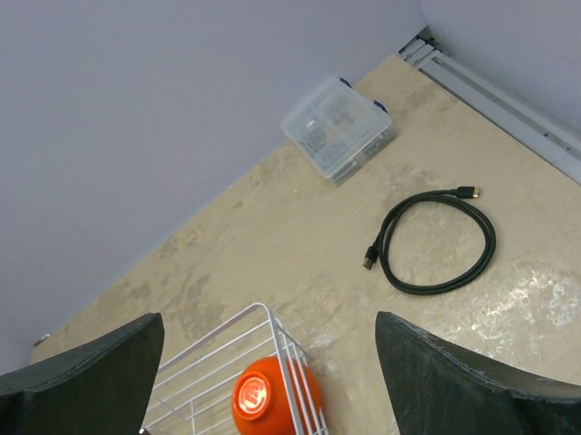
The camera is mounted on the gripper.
depth to the orange bowl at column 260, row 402 (inches): 16.6
the orange bowl lateral offset from jaws (inches; count right as positive): -0.3
